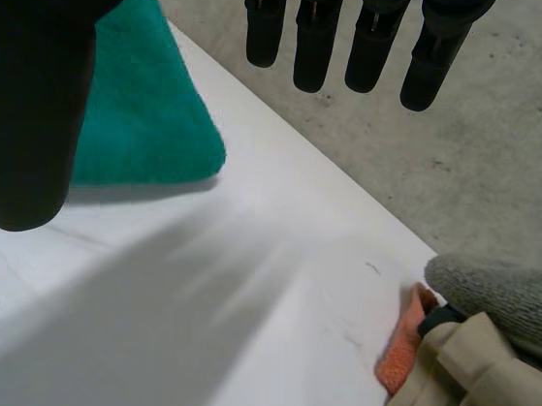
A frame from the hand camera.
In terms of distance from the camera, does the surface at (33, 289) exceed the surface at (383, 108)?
No.

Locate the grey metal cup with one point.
I can't answer that: there isn't a grey metal cup in the photo.

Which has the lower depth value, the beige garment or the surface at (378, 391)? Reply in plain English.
The beige garment.

